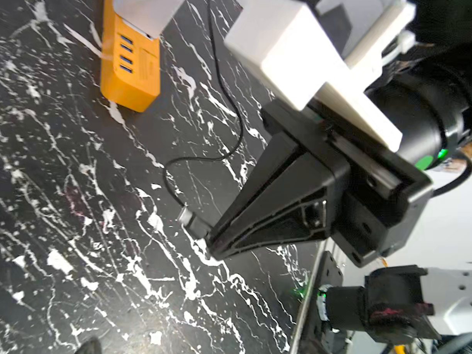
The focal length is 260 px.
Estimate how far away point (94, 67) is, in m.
0.25
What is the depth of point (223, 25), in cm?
43.2
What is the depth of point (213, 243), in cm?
16.0
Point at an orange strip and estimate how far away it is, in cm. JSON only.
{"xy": [129, 73], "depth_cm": 24.1}
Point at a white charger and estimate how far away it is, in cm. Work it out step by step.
Position in the image: (150, 5)
Endpoints: (113, 9), (178, 9)
Span in pixels = 178 - 113 = 65 px
Actual span ≈ 6.0 cm
Depth = focal length · actual span / span in pixels = 260 · 6.0 / 65 = 24.0 cm
